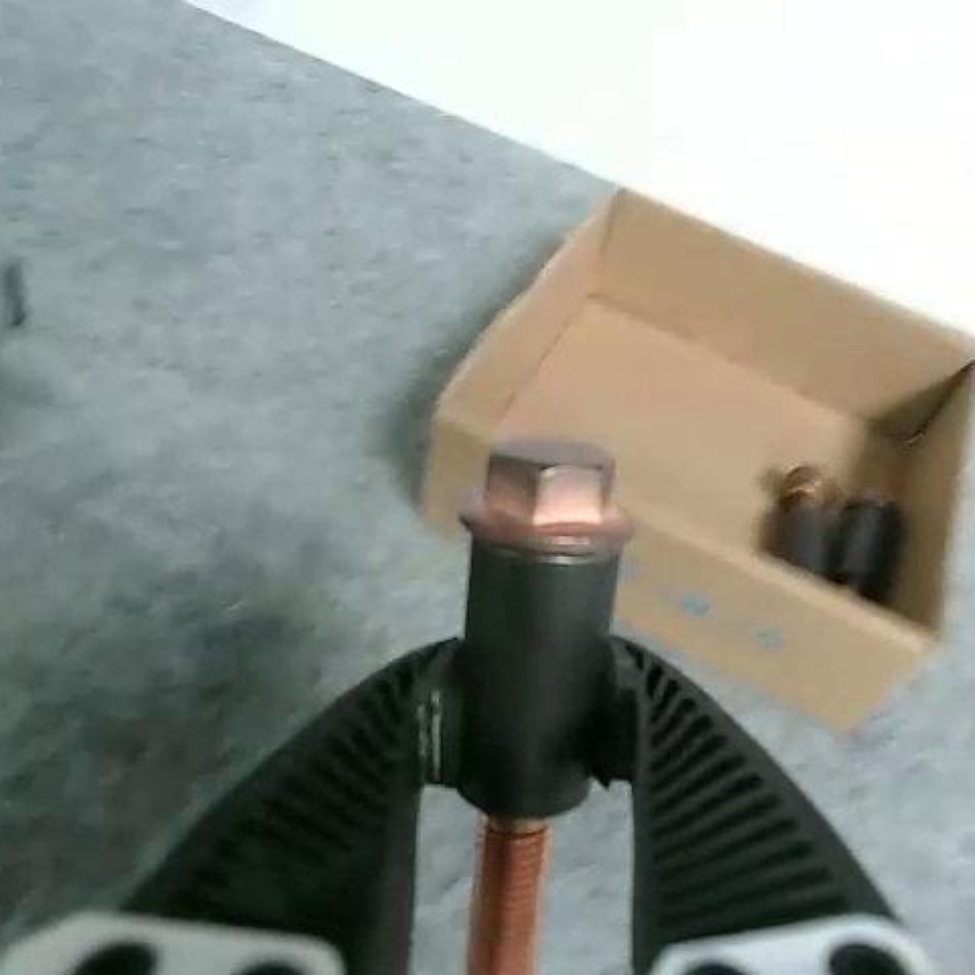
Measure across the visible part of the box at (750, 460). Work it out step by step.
Real size: about 15.3 cm
Edges: (483, 334), (948, 554)
Size in pixels = sqrt((948 - 483)^2 + (554 - 334)^2) = 514 px
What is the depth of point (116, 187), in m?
0.363
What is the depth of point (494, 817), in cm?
11.8
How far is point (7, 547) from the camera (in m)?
0.249
